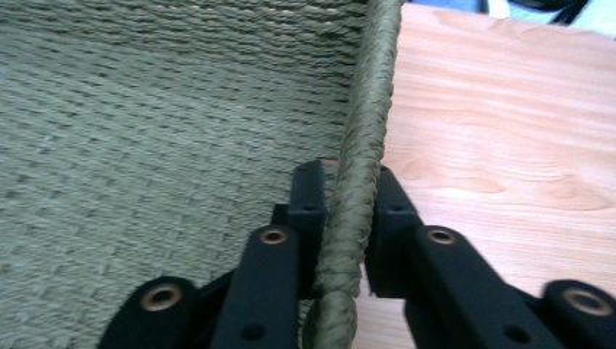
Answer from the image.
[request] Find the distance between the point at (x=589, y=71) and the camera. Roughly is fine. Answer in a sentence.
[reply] The depth of the point at (x=589, y=71) is 0.26 m.
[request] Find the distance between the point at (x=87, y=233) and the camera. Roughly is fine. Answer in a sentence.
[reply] The depth of the point at (x=87, y=233) is 0.17 m.
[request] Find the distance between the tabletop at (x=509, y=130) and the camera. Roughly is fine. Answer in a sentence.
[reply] The depth of the tabletop at (x=509, y=130) is 0.22 m.
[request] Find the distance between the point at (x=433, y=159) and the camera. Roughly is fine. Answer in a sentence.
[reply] The depth of the point at (x=433, y=159) is 0.21 m.
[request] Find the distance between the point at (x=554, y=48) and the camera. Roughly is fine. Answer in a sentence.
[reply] The depth of the point at (x=554, y=48) is 0.27 m.
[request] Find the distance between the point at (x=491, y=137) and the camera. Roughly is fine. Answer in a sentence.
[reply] The depth of the point at (x=491, y=137) is 0.22 m.
